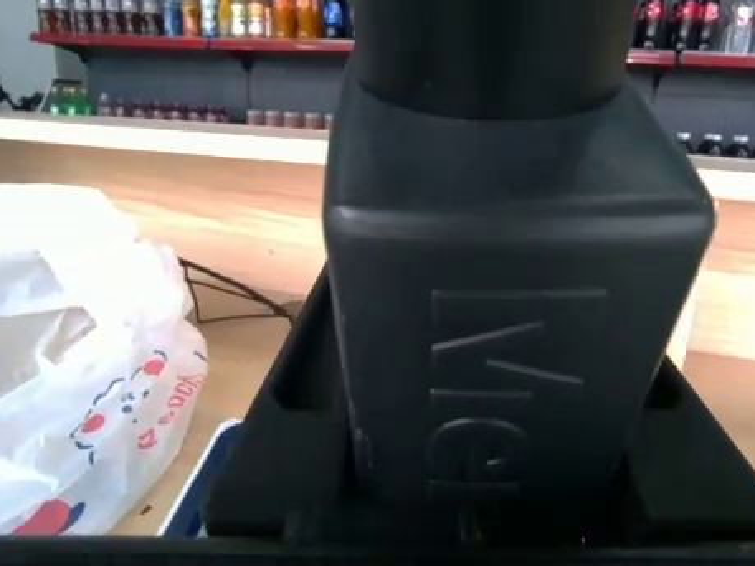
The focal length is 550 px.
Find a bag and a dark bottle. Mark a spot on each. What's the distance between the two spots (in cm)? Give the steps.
Bag: pixel (15, 365), depth ≈ 40.9 cm
Dark bottle: pixel (496, 243), depth ≈ 4.9 cm
Gap in the image plane ≈ 31.8 cm
Depth gap = 40.9 - 4.9 = 36.0 cm
Straight-line distance = √(gap in the image plane² + depth gap²) = √(31.8² + 36.0²) = 48.0 cm
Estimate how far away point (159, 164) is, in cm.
58.2
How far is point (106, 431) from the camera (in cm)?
27.3
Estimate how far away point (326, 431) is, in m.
0.08
